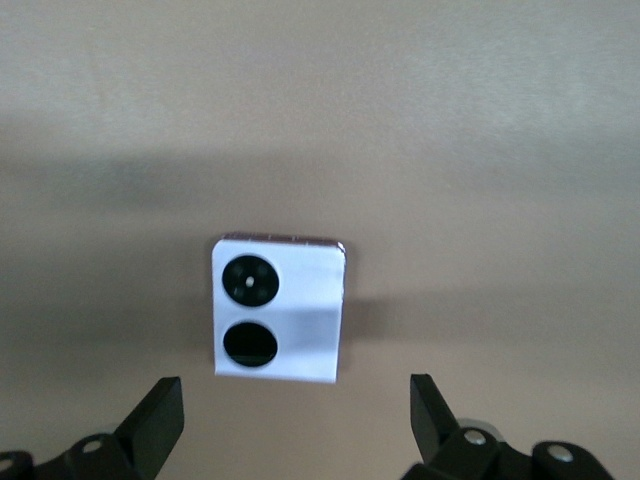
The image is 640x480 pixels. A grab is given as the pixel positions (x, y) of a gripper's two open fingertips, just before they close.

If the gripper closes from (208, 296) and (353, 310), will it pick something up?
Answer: Yes

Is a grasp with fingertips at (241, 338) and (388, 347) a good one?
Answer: No

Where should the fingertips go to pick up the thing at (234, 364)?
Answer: [[204, 300], [357, 312]]

